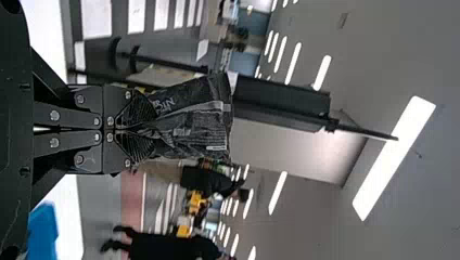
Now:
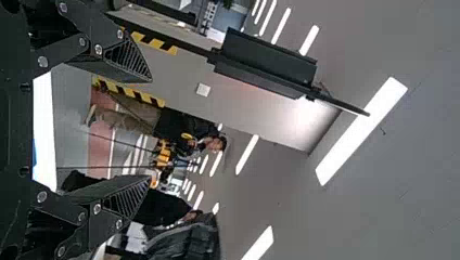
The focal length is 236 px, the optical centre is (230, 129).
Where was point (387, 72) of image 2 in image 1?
[409, 91]
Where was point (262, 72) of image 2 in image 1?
[275, 111]
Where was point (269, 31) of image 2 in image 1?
[283, 68]
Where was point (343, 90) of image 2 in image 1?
[366, 115]
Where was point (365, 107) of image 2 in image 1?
[392, 132]
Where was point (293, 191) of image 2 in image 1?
[332, 229]
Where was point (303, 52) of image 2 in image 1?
[317, 84]
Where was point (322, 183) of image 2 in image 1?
[362, 218]
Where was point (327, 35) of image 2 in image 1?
[339, 64]
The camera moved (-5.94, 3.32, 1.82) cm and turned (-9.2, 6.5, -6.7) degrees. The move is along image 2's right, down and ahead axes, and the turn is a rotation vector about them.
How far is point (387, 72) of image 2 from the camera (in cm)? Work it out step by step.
Same point in image 1: (409, 91)
Lens distortion: small
Corrected for the turn = (409, 91) rotated by (9.2, -6.5, 6.7) degrees = (380, 74)
Parallax in x = 380 − 387 = -7 px, too small to triangulate
Depth ≈ 218.0 cm
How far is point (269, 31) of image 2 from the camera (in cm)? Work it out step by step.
Same point in image 1: (283, 68)
Lens distortion: small
Corrected for the turn = (283, 68) rotated by (9.2, -6.5, 6.7) degrees = (267, 33)
Parallax in x = 267 − 269 = -2 px, too small to triangulate
Depth ≈ 704.4 cm
